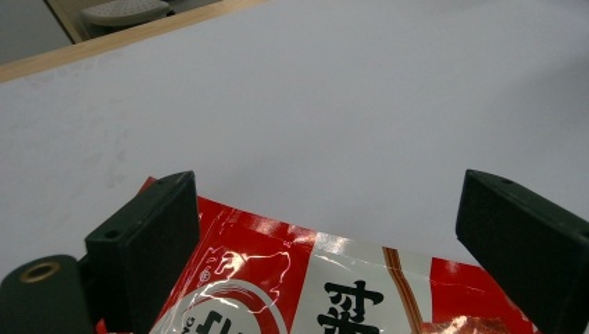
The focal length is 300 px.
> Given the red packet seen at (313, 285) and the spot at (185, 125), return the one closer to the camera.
Pretty sure it's the red packet seen at (313, 285).
